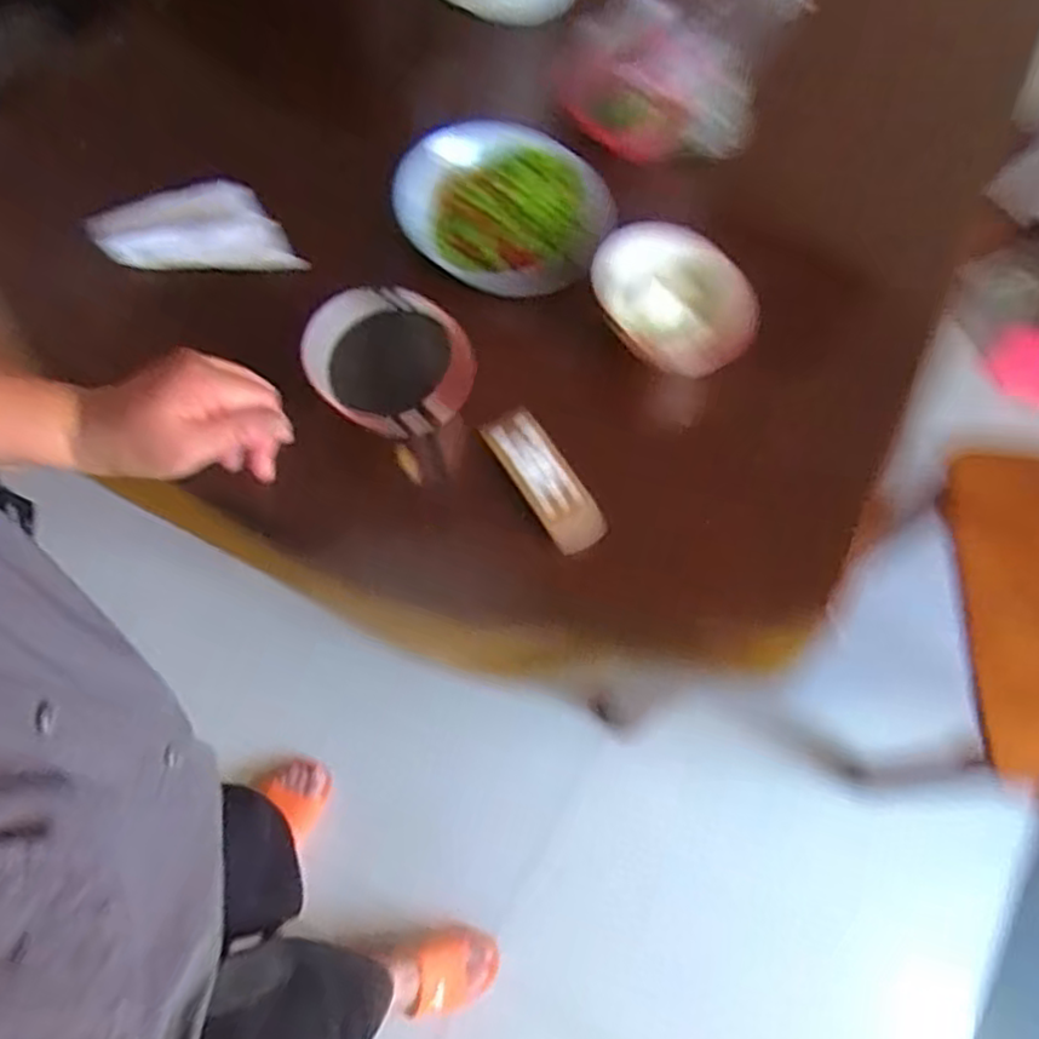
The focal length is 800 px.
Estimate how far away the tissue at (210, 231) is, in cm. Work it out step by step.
Edges: (85, 226), (282, 228)
Actual size: about 17.9 cm
Size in the image = sqrt((282 - 85)^2 + (228 - 226)^2) = 197 px
Distance = focal length * actual size / size in the image = 800 * 17.9 / 197 = 72.7 cm
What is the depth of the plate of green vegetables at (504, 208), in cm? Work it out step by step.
Edges: (391, 205), (615, 205)
Actual size: about 20.6 cm
Size in the image = 615 - 391 = 224 px
Distance = focal length * actual size / size in the image = 800 * 20.6 / 224 = 73.6 cm
